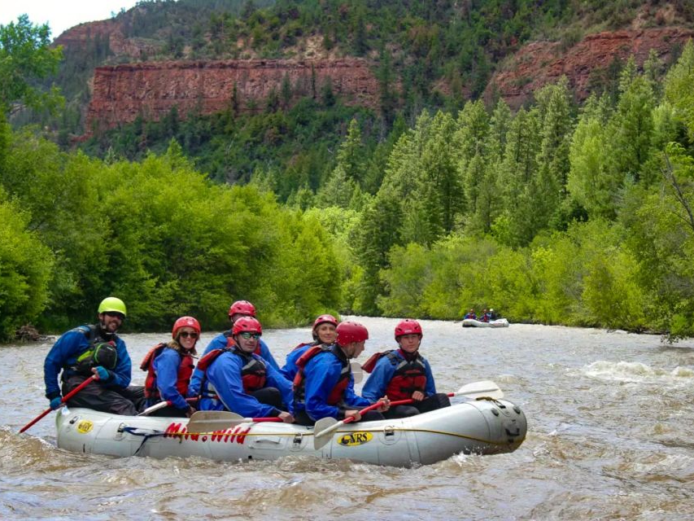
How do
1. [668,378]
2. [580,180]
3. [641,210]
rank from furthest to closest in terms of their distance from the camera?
1. [580,180]
2. [641,210]
3. [668,378]

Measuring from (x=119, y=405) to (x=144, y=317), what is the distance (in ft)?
95.1

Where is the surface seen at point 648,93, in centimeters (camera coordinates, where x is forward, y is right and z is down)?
(6894, 2401, -1333)

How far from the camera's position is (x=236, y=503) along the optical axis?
867cm

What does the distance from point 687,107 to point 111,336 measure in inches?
581

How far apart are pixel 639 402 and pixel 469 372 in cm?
639

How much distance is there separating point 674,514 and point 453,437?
106 inches

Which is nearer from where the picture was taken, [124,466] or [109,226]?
[124,466]

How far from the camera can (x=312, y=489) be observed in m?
9.05

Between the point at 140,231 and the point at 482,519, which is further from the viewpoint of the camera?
the point at 140,231

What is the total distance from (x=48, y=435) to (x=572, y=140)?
72520 mm

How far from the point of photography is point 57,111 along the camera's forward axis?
45.5 m

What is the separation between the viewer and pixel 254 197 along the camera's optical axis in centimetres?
5095

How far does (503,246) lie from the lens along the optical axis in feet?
221

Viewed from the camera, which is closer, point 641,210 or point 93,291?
point 641,210

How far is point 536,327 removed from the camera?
47.7 m

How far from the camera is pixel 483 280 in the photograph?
61799 mm

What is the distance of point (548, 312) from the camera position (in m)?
51.6

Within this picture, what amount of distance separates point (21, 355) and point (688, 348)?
68.3 ft

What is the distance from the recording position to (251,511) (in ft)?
27.5

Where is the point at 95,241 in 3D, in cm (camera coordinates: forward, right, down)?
(3721, -1077, -82)

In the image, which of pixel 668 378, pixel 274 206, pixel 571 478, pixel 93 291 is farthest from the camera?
pixel 274 206

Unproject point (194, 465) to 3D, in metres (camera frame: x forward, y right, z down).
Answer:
(10.31, -1.81, 2.43)
